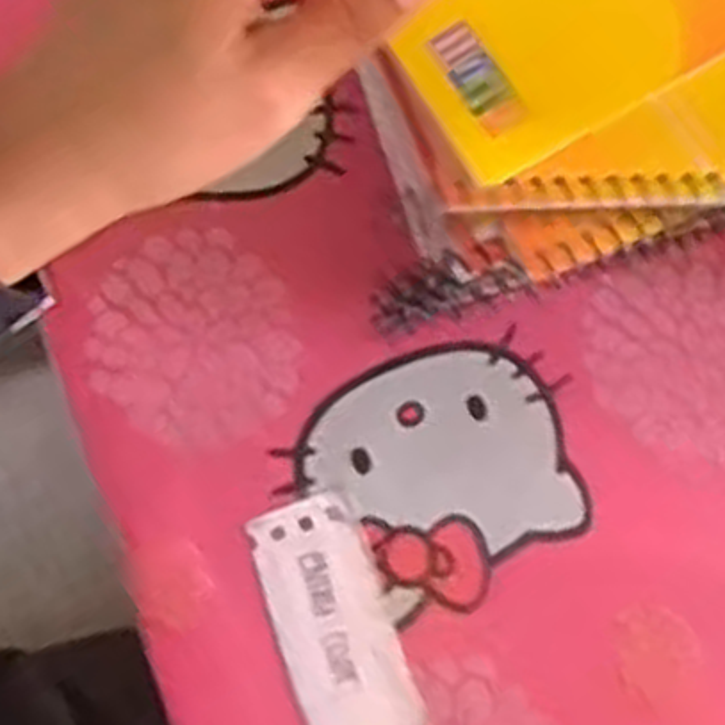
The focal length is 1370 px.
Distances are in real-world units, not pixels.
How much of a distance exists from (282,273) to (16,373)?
3.247 ft

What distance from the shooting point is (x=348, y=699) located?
0.393 meters

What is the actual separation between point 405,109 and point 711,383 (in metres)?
0.140

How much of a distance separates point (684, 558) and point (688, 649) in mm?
26

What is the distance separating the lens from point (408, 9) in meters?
0.332

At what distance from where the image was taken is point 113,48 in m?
0.304

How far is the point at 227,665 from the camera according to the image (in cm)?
39.6

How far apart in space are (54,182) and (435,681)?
0.176 m

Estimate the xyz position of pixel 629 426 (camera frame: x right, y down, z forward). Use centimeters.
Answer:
(8.1, 1.9, 41.3)

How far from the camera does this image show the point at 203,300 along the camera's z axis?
0.423m

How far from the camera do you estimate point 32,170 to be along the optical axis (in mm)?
318

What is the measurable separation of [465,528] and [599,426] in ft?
0.167

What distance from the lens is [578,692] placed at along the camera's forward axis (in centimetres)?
39.2

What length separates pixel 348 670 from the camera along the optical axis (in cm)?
39.5

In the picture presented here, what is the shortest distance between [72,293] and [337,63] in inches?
5.36

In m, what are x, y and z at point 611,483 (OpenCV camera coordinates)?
(0.074, 0.036, 0.408)

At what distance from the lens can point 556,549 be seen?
1.324ft

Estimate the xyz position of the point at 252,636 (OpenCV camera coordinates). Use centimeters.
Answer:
(-3.1, 7.8, 39.9)
